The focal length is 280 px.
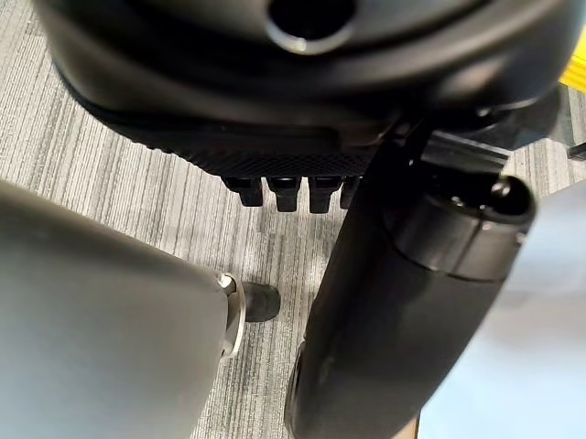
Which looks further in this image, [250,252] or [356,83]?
[250,252]

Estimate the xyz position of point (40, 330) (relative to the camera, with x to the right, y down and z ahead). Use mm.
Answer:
(-73, 27, 76)

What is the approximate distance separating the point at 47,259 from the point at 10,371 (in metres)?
0.030

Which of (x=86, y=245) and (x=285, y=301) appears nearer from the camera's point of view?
(x=86, y=245)

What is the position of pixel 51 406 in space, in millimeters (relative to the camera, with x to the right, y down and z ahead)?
(-75, 51, 80)

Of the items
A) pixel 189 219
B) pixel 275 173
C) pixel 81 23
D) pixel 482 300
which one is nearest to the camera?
pixel 81 23

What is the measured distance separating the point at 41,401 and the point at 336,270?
0.091 meters

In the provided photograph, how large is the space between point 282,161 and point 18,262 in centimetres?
7.1

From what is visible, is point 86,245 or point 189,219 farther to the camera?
point 189,219

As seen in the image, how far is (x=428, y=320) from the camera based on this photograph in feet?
0.210

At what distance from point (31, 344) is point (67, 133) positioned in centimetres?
56.3

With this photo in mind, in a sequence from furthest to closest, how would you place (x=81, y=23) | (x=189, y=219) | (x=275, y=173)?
(x=189, y=219) > (x=275, y=173) > (x=81, y=23)

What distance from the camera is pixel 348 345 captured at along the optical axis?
69mm

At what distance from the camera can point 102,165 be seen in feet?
1.564

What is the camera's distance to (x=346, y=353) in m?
0.070

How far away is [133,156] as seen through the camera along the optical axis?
48.7 centimetres

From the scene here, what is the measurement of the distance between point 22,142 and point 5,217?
22.77 inches

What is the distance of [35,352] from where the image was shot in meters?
0.075

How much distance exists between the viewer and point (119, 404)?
9.9cm

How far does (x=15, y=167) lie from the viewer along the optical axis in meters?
0.448

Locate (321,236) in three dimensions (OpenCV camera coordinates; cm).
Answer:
(2.6, 0.7, 52.7)

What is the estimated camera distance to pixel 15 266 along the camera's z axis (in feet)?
0.226
